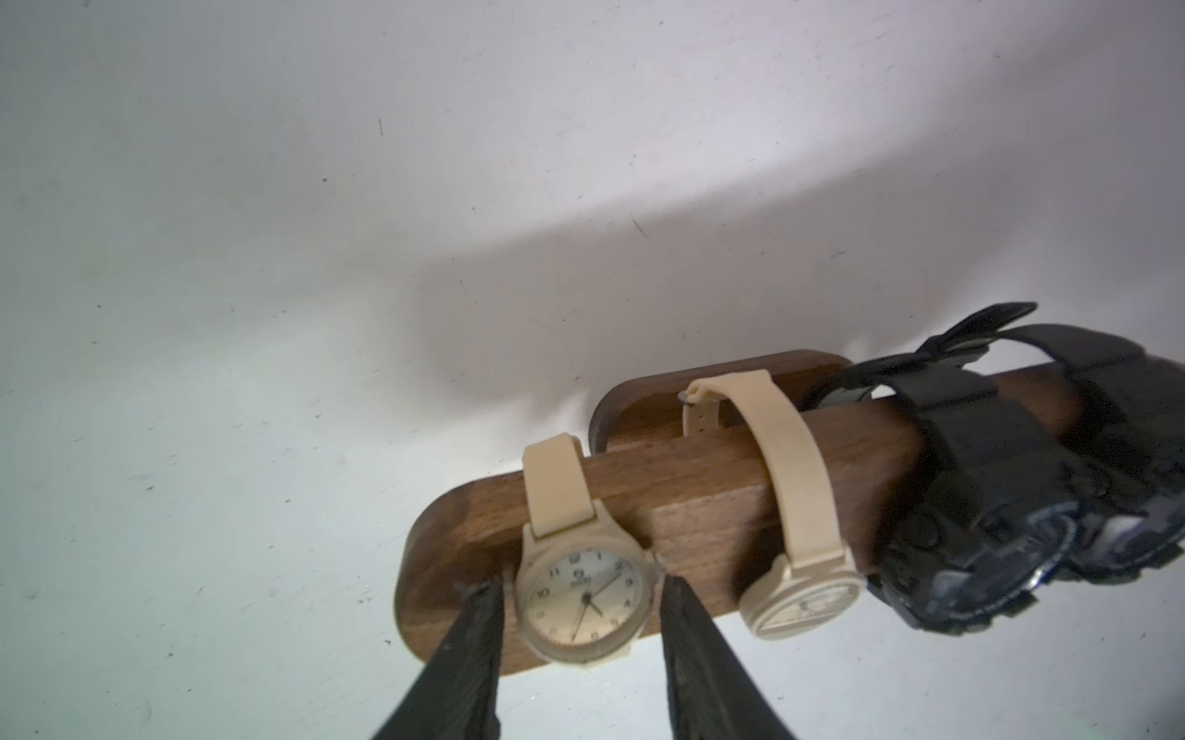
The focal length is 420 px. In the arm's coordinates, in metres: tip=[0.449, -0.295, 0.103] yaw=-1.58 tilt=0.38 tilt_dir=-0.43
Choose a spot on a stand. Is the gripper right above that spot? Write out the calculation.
Stand: pixel (698, 505)
Going straight down, the gripper lands at: (586, 599)
Offset right in the image ≈ 0.028 m
Offset up in the image ≈ 0.018 m
Image right, in the arm's axes = (cos(yaw), sin(yaw)) = (cos(-1.58), sin(-1.58)) = (-0.009, -1.000)
Image up, in the arm's axes = (-sin(yaw), cos(yaw)) = (1.000, -0.009)
Move = offset right * image right + offset up * image up = 0.028 * (-0.009, -1.000) + 0.018 * (1.000, -0.009) = (0.018, -0.028) m
Target = tip + move = (0.449, -0.295) + (0.018, -0.028) = (0.467, -0.323) m
Distance to move = sqrt(0.018^2 + (-0.028)^2) = 0.033 m
Lined up (within 0.02 m)? 0.033 >= 0.02, so no
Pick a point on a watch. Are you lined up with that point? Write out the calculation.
Watch: pixel (587, 598)
Going straight down, the gripper lands at: (586, 599)
Offset right in the image ≈ 0.000 m
Offset up in the image ≈ 0.003 m
Image right, in the arm's axes = (cos(yaw), sin(yaw)) = (cos(-1.58), sin(-1.58)) = (-0.009, -1.000)
Image up, in the arm's axes = (-sin(yaw), cos(yaw)) = (1.000, -0.009)
Move = offset right * image right + offset up * image up = 0.000 * (-0.009, -1.000) + 0.003 * (1.000, -0.009) = (0.003, 0.000) m
Target = tip + move = (0.449, -0.295) + (0.003, 0.000) = (0.452, -0.295) m
Distance to move = sqrt(0.003^2 + 0.000^2) = 0.003 m
Lined up (within 0.02 m)? 0.003 < 0.02, so yes
